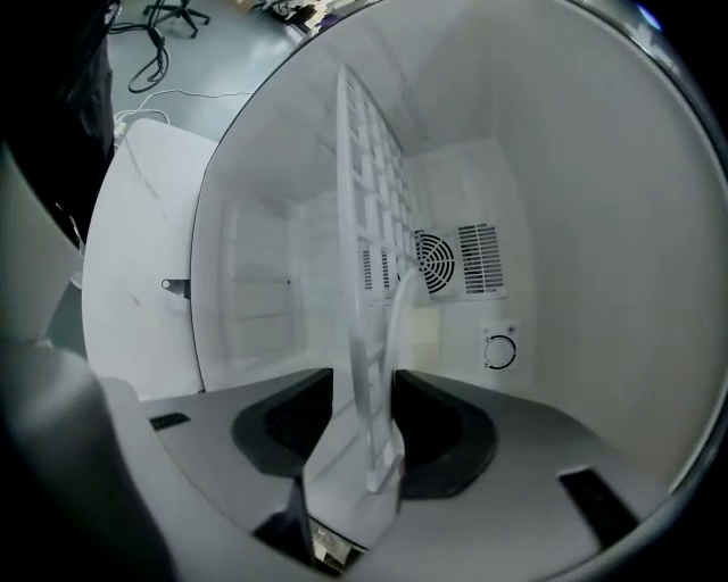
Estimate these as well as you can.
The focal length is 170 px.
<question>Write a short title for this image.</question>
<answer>Gripper Holding a White Rack</answer>
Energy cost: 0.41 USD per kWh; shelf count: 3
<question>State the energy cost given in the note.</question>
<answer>0.41 USD per kWh</answer>
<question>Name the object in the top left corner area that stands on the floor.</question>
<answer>A black chair base</answer>
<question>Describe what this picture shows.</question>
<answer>A gripper holds a white grid-like rack upright inside a white compartment with vents and a dial on its back wall, while a grey floor and a chair base are visible outside.</answer>
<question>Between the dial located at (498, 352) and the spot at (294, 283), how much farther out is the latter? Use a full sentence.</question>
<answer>Taking the dial located at (498, 352) as the reference, the spot at (294, 283) is farther away by 16.0 cm.</answer>
